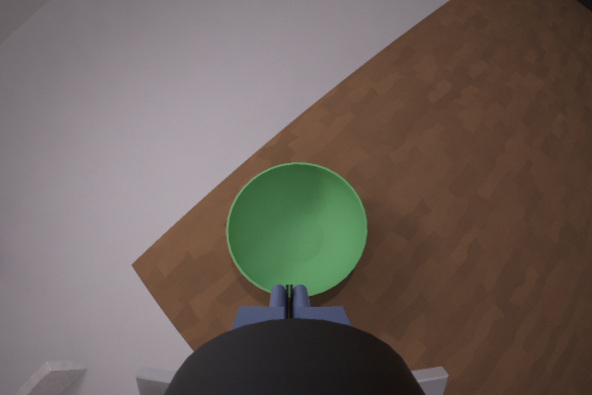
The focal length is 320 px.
[request] From the jaws, how far left or right is the spot at 290,141? Reply in plain English.
[reply] That's 0.9 cm to the right.
[request] From the jaws, how far left or right is the bowl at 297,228? Reply in plain English.
[reply] That's 1.7 cm to the right.
[request] From the jaws, how far left or right is the spot at 463,336? Reply in plain English.
[reply] That's 26.8 cm to the right.
[request] From the jaws, how far left or right is the spot at 495,360? Reply in plain English.
[reply] That's 32.5 cm to the right.
